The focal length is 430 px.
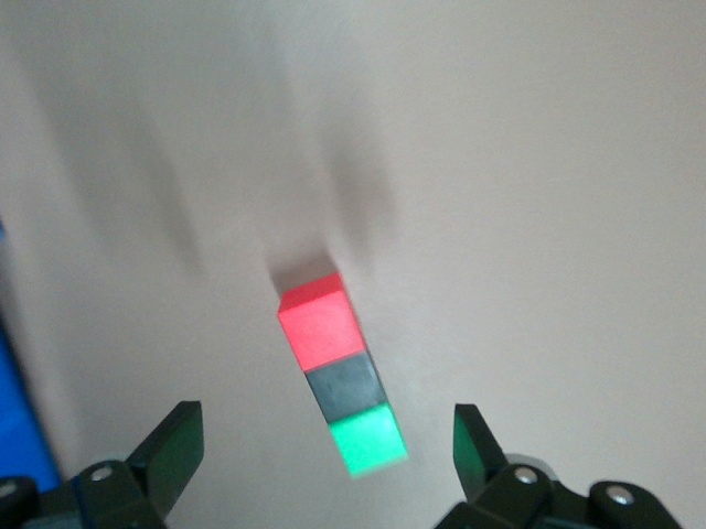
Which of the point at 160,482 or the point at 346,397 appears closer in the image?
the point at 160,482

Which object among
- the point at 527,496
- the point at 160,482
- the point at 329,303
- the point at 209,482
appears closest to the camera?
the point at 527,496

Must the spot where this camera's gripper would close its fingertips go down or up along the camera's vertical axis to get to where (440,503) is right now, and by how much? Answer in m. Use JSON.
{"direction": "down", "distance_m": 0.083}

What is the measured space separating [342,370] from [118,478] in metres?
0.095

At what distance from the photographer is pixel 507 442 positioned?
25.8cm

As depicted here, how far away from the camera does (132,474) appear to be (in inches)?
4.43

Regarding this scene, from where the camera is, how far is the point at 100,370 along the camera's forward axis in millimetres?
225

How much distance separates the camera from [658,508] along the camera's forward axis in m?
0.092

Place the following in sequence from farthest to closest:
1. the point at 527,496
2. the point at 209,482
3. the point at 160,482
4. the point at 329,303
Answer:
1. the point at 209,482
2. the point at 329,303
3. the point at 160,482
4. the point at 527,496

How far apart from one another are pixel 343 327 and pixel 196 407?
63 mm

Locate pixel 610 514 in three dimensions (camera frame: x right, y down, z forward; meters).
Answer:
(0.054, 0.052, 0.090)

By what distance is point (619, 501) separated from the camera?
0.092 metres

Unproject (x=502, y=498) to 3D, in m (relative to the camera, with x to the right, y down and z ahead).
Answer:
(0.033, 0.052, 0.096)

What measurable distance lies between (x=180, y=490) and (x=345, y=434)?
0.075 meters

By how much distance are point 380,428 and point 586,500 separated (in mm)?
100

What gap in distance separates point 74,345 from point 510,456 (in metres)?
0.257

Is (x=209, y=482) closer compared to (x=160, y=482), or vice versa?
(x=160, y=482)

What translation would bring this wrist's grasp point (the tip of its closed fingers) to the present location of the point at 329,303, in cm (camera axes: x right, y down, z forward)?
(-0.1, -4.8, 1.4)

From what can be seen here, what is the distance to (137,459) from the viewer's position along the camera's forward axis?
116 millimetres

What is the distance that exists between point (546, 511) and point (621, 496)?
16mm

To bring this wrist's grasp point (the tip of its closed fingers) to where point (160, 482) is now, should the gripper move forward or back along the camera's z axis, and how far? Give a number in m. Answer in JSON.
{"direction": "back", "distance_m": 0.045}

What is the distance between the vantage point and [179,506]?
25.4 centimetres

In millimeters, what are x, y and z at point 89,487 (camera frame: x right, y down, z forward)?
(-63, 52, 100)

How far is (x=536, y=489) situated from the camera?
99 millimetres

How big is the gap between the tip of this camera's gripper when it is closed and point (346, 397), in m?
0.023

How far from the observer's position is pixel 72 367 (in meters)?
0.223

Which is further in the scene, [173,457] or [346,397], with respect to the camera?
[346,397]
